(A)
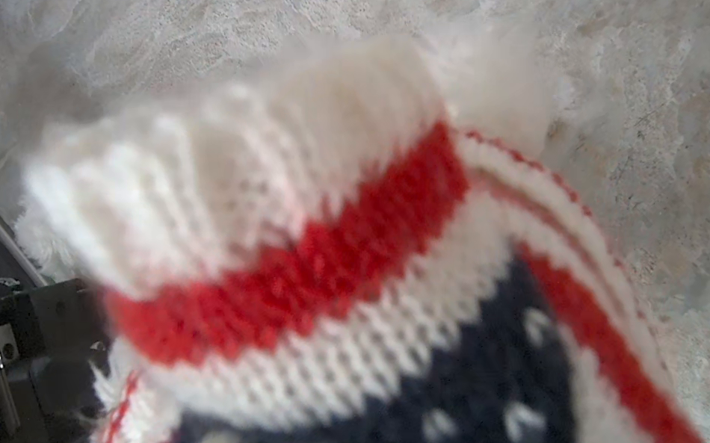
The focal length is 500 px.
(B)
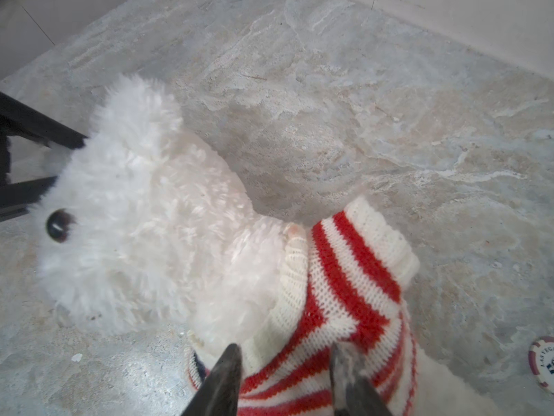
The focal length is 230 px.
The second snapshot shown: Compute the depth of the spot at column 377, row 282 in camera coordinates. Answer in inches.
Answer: The camera sees the spot at column 377, row 282 at a depth of 4.0 inches.
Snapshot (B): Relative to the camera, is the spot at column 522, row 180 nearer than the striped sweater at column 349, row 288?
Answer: no
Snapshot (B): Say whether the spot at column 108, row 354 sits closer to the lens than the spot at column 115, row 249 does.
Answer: no
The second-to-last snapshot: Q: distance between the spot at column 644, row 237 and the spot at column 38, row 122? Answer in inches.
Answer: Measured in 3D, the distance from the spot at column 644, row 237 to the spot at column 38, row 122 is 21.0 inches.
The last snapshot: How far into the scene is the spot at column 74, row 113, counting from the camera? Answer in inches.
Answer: The z-distance from the camera to the spot at column 74, row 113 is 13.4 inches.
